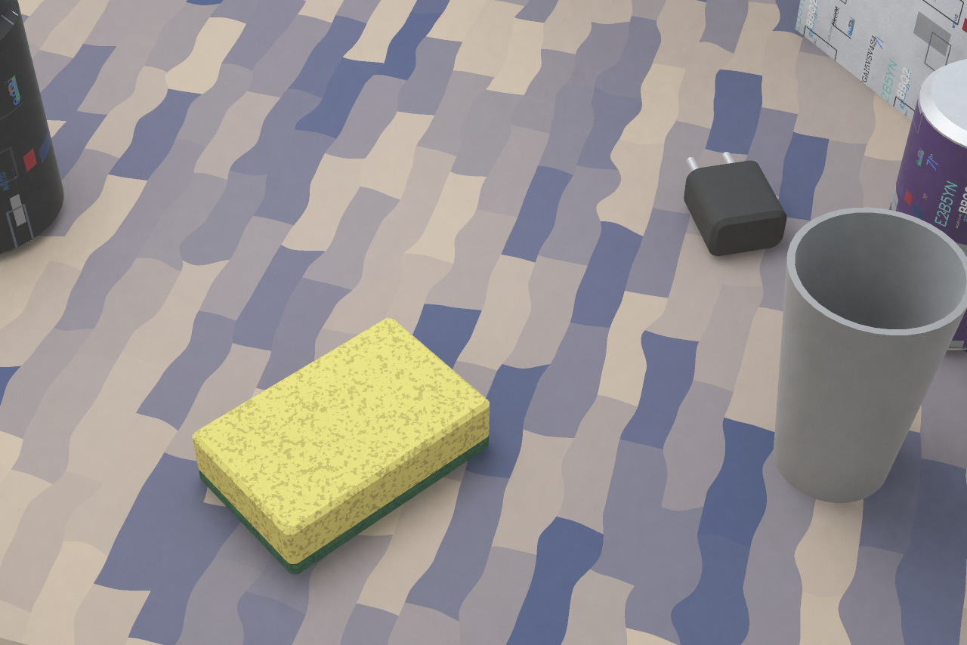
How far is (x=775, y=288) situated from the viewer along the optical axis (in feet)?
2.457

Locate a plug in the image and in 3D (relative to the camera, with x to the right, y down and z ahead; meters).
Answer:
(733, 206), at (0.120, -0.056, 0.752)

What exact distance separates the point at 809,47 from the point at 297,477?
424 millimetres

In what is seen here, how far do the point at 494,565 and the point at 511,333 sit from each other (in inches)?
5.15

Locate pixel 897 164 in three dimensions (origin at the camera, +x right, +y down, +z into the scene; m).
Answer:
(0.215, -0.082, 0.814)

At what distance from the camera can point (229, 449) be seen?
63.9cm

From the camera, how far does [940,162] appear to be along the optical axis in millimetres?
652

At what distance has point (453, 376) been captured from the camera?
2.191ft

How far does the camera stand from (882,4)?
0.824 meters

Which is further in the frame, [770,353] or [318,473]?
[770,353]

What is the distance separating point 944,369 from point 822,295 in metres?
0.105

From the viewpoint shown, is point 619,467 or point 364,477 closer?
point 364,477

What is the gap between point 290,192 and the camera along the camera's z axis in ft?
2.606

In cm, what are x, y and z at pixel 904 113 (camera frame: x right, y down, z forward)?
(22.6, -11.2, 84.1)

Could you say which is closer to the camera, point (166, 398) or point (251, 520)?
point (251, 520)

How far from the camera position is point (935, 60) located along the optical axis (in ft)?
2.638

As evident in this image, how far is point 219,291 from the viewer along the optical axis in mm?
744

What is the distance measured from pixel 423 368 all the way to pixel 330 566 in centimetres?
9.5
